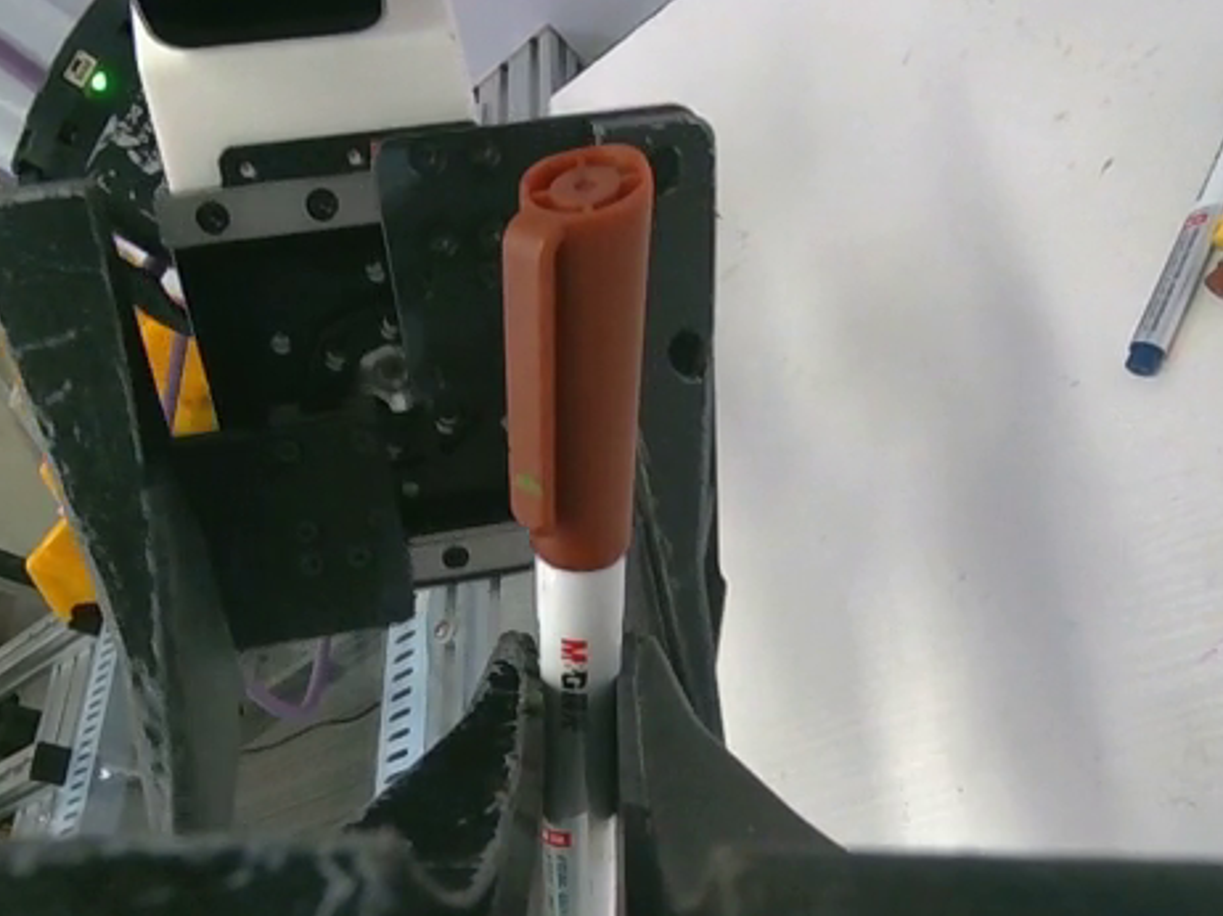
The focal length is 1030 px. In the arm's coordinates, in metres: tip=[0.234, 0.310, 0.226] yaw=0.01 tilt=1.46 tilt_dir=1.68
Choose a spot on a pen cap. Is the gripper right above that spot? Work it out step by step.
Pen cap: at (578, 236)
Going straight down, the gripper lands at: (1077, 892)
Error right in the image ≈ 0.046 m (as if seen from straight overhead; perspective puts the point's pixel left of the landing spot)
Error up in the image ≈ 0.009 m
Image right, in the arm's axes = (cos(yaw), sin(yaw)) = (cos(0.01), sin(0.01)) = (1.000, 0.010)
Image up, in the arm's axes = (-sin(yaw), cos(yaw)) = (-0.010, 1.000)
Move = error right × image right + error up × image up = 0.046 × (1.000, 0.010) + 0.009 × (-0.010, 1.000) = (0.046, 0.009) m
Target = tip + move = (0.234, 0.310) + (0.046, 0.009) = (0.280, 0.319) m
Length of the move = √(0.046² + 0.009²) = 0.047 m
Lined up (within 0.02 m)? 0.047 ≥ 0.02, so no
